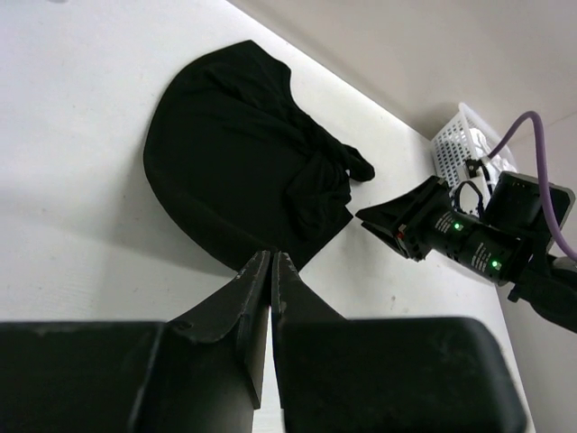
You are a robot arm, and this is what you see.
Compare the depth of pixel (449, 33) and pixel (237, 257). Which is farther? Pixel (449, 33)
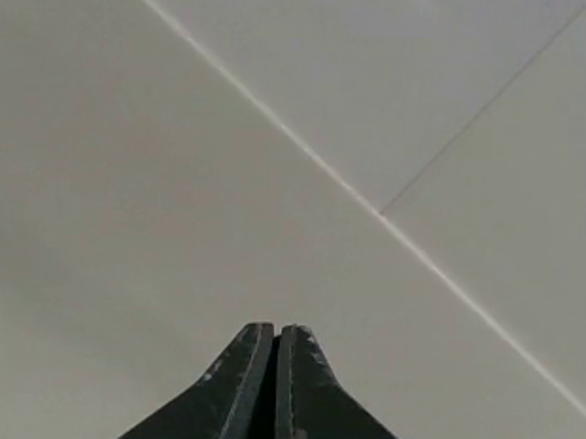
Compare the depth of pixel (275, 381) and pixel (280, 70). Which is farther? Pixel (280, 70)
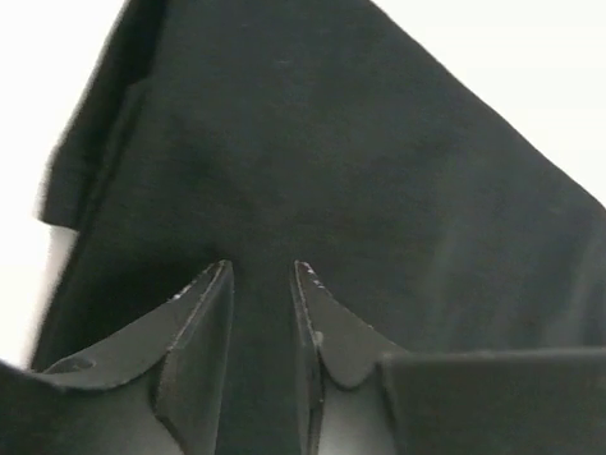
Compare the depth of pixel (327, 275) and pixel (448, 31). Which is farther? Pixel (448, 31)
